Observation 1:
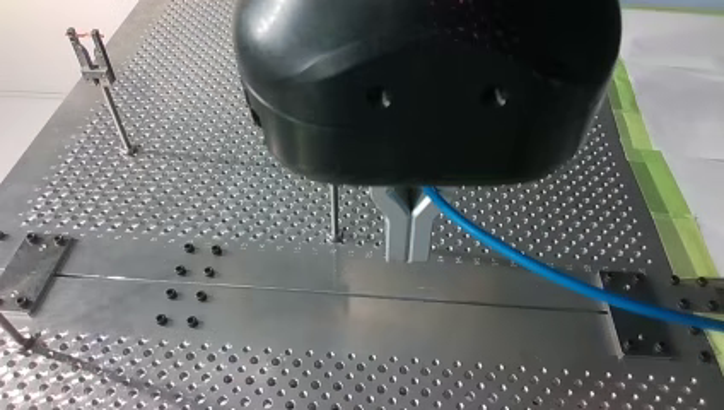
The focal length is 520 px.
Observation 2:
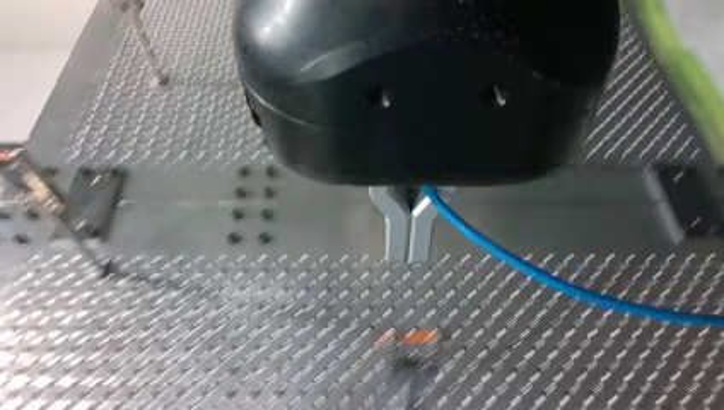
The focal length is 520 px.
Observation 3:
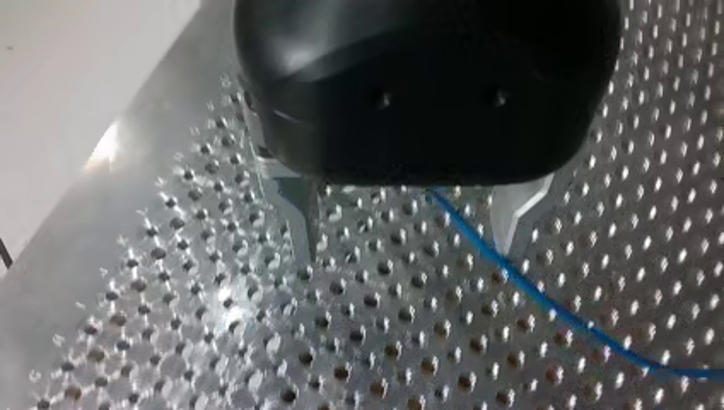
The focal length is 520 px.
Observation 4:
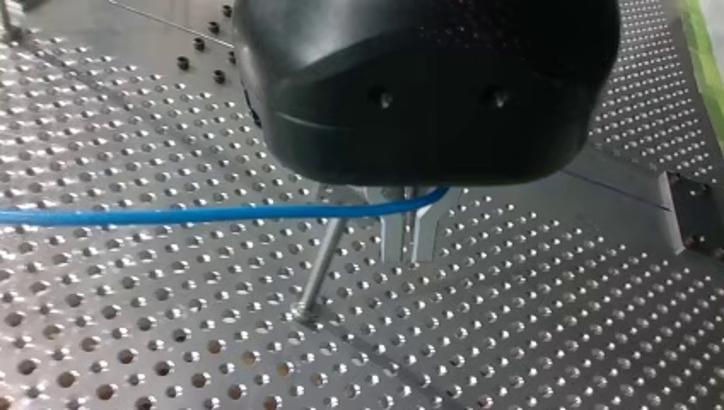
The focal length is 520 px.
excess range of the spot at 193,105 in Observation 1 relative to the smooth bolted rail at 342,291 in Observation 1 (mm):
204
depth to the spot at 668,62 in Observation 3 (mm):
349
